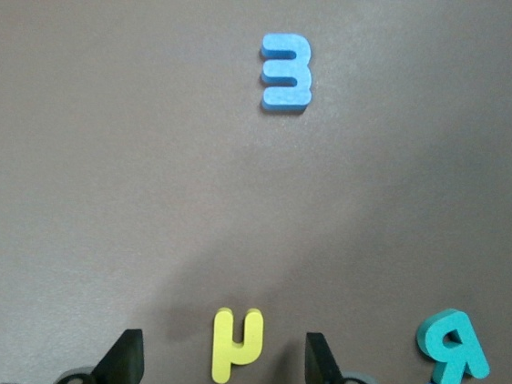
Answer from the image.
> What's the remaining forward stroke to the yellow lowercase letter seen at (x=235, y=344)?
approximately 6 mm
